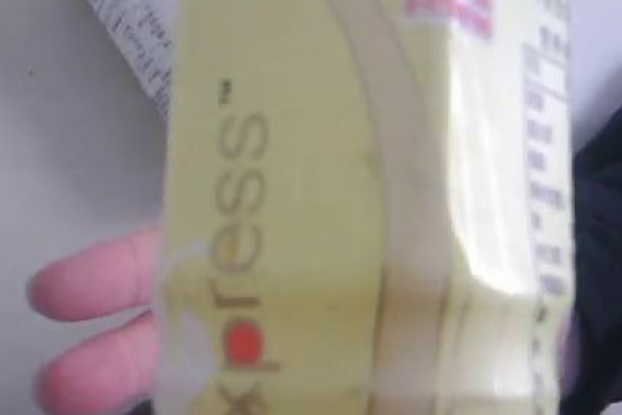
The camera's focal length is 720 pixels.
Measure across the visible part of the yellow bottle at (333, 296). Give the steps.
Physical size ~ 5.4 cm
Edge pixels: (157, 296), (572, 296)
Size in pixels = 572 - 157 = 415 px
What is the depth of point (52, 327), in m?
0.287
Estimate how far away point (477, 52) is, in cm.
8.8
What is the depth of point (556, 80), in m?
0.101
